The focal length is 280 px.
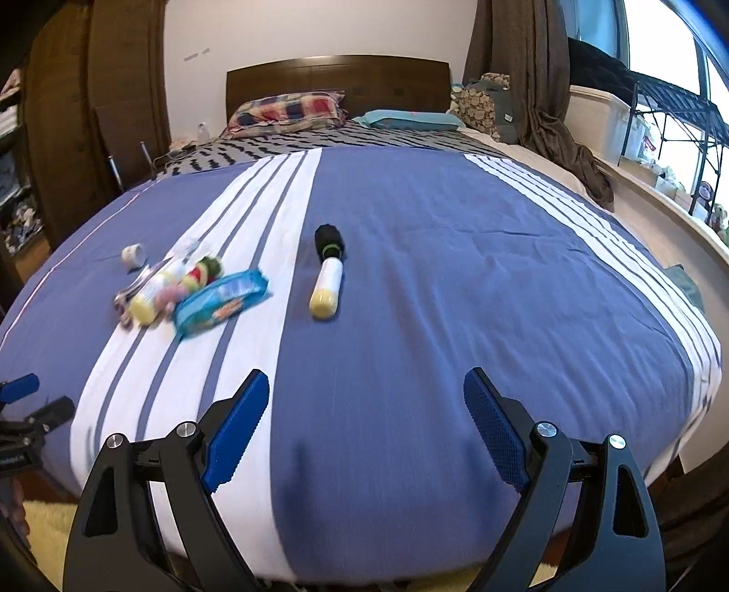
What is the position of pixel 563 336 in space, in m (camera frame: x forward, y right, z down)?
(0.195, 0.172, 0.031)

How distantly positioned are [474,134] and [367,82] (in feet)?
2.47

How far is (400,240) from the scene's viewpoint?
1.012 feet

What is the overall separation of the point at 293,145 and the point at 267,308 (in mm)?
945

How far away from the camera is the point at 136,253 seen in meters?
0.28

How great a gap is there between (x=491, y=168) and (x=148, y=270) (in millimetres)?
822

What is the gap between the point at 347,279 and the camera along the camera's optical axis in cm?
25.0

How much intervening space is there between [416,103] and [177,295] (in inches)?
72.83

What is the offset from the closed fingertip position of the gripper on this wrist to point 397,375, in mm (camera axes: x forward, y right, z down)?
(42, 20, 11)

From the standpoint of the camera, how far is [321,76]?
4.386 ft

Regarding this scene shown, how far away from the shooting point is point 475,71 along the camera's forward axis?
129.1 cm

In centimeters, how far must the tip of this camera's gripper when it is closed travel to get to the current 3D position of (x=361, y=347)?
6.0

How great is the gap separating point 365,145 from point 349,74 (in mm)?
1110

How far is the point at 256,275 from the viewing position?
234 mm

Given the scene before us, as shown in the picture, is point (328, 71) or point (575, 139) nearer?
point (575, 139)

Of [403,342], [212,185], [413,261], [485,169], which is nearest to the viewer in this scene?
[403,342]

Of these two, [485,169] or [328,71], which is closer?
[485,169]

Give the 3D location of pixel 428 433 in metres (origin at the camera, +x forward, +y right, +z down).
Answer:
(0.143, 0.037, 0.076)

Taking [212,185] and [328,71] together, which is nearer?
[212,185]

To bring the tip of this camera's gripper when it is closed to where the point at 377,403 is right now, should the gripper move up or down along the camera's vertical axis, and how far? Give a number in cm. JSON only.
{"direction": "down", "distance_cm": 2.5}

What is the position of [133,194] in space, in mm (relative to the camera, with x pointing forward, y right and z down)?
(622, -737, -337)

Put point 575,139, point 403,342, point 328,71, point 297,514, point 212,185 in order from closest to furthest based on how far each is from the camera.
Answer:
point 297,514 → point 403,342 → point 212,185 → point 575,139 → point 328,71

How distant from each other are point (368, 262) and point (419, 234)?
0.293 ft

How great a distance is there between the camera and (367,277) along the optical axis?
0.25 metres

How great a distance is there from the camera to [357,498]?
120mm

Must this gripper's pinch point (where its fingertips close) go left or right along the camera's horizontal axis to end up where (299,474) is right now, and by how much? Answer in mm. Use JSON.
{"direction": "left", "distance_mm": 36}

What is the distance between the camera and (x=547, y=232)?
14.41 inches
